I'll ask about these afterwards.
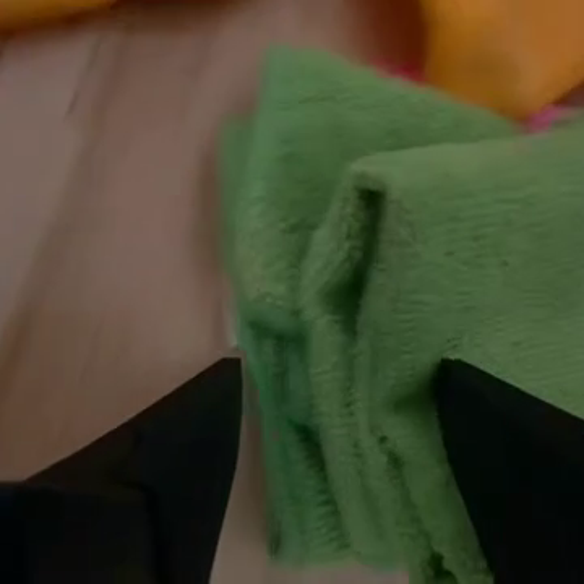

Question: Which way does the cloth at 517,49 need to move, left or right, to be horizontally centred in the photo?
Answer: Left.

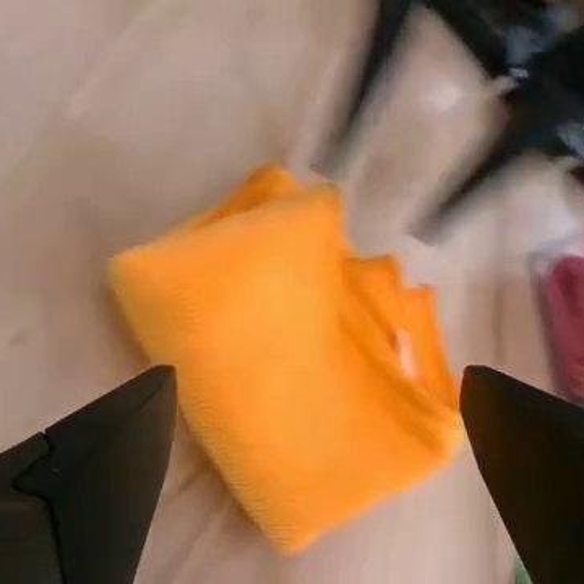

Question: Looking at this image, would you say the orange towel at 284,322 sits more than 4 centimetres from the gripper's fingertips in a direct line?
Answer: Yes.

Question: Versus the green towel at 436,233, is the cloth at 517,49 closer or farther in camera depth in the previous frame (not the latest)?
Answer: Farther.

